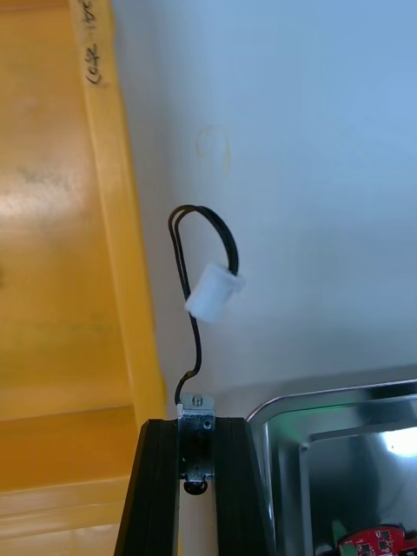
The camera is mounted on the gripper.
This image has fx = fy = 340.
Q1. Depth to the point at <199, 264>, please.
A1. 0.237 meters

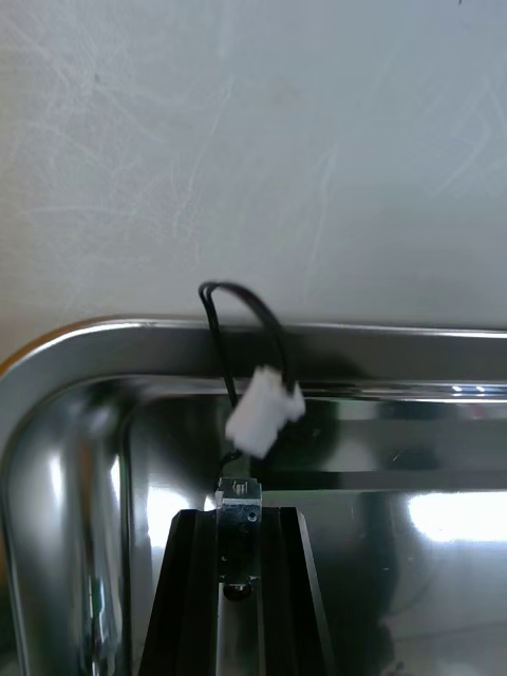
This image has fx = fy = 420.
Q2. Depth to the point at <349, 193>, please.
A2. 0.104 meters

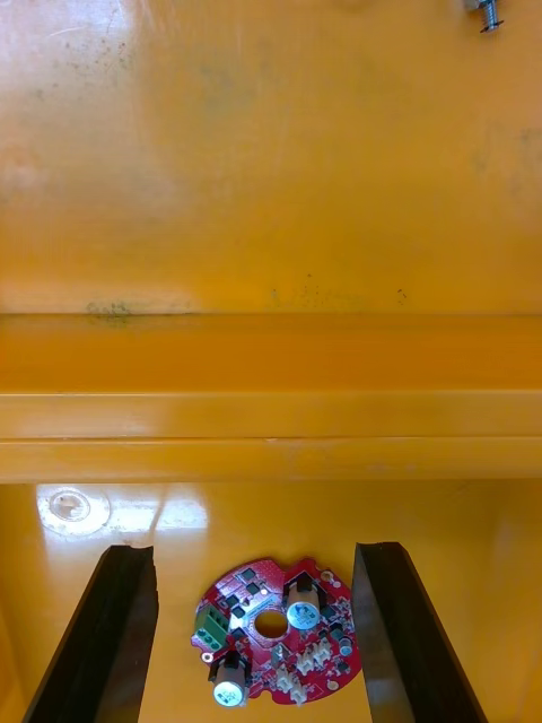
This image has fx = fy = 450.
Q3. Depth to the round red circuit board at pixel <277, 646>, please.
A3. 0.232 meters

